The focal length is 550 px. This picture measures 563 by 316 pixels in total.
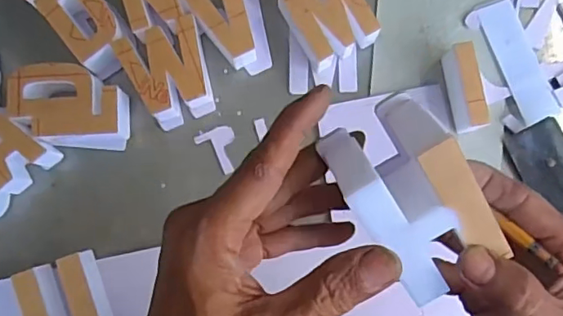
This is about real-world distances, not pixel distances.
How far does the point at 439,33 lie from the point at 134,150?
341mm

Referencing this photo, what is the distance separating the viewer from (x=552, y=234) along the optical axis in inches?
11.26

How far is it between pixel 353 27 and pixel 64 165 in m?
0.327

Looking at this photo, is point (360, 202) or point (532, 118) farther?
point (532, 118)

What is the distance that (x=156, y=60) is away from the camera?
534mm

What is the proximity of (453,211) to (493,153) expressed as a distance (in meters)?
0.344

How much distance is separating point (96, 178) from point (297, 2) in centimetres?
27.2

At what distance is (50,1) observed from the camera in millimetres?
541

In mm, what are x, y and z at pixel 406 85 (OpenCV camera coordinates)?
(129, -75, 565)

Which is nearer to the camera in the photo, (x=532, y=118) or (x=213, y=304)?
(x=213, y=304)

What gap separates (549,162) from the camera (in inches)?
21.14

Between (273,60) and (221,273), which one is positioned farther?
(273,60)

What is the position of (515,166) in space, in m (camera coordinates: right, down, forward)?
(0.236, 0.008, 0.556)

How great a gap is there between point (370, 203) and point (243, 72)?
1.176ft

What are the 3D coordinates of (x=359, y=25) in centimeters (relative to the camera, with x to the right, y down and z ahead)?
(7.7, -12.9, 53.6)

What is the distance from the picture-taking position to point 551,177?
538mm

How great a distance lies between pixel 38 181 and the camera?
0.567 m

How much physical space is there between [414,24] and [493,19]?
0.082m

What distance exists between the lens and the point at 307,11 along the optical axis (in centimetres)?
53.7

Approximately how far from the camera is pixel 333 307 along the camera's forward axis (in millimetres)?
234

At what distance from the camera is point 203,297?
0.232 meters
